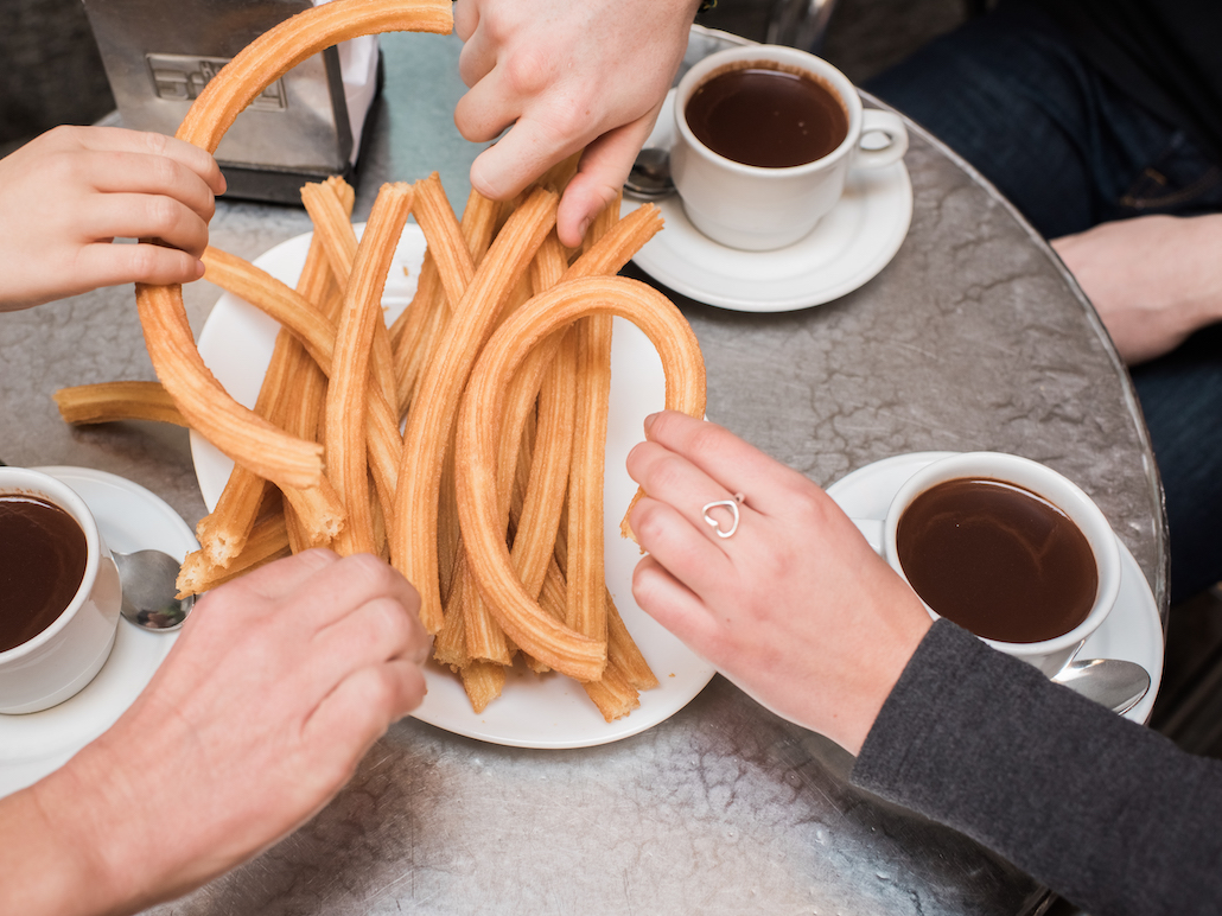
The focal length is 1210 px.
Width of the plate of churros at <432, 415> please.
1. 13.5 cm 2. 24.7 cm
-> 2.
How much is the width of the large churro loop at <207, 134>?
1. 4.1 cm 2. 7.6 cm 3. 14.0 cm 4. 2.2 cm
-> 3.
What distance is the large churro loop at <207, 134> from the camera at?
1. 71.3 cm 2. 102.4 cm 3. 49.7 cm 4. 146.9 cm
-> 3.
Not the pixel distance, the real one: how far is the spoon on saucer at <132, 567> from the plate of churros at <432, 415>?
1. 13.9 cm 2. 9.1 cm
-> 1.
